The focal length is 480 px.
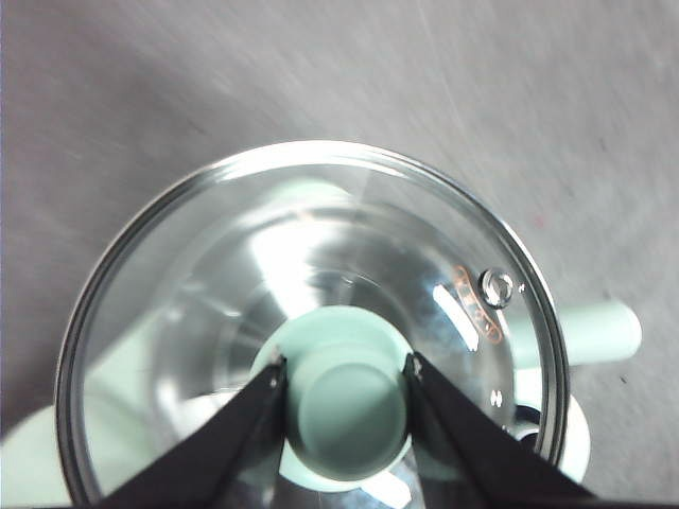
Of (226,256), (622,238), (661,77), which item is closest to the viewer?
(226,256)

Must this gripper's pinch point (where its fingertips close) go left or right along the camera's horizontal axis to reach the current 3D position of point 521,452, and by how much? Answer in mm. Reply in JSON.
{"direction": "right", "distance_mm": 27}

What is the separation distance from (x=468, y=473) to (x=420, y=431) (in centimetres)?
2.8

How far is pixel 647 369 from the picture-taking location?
0.37 metres

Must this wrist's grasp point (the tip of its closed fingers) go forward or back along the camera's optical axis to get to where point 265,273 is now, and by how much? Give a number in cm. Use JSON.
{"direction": "forward", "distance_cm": 4.8}

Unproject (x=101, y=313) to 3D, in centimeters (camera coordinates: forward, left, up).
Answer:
(14.3, 7.3, -1.7)

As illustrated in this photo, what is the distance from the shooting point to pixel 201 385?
17.1 cm

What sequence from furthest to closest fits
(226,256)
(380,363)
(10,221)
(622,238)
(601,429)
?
(622,238)
(601,429)
(10,221)
(226,256)
(380,363)

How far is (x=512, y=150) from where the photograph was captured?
0.39 m

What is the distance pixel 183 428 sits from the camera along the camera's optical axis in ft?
0.55

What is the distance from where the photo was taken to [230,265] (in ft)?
0.55

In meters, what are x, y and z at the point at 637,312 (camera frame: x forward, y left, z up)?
(0.377, -0.225, -0.045)

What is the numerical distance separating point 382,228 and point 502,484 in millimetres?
110

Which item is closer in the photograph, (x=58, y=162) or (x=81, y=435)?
(x=81, y=435)

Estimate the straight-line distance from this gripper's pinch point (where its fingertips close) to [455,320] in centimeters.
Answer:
5.8

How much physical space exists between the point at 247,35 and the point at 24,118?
0.17 metres

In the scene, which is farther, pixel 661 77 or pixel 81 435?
pixel 661 77

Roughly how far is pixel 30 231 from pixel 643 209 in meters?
0.46

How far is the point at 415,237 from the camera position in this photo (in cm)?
17.0

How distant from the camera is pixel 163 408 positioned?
0.17m

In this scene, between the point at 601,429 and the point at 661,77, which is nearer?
the point at 601,429

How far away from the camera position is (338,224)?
0.17m

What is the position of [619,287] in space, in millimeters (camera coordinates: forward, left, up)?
(379, -212, -26)

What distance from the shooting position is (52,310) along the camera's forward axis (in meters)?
0.32

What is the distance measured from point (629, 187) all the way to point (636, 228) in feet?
0.11

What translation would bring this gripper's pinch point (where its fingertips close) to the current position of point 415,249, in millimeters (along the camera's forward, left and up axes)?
(47, -23, 32)

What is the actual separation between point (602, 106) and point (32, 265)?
1.477 feet
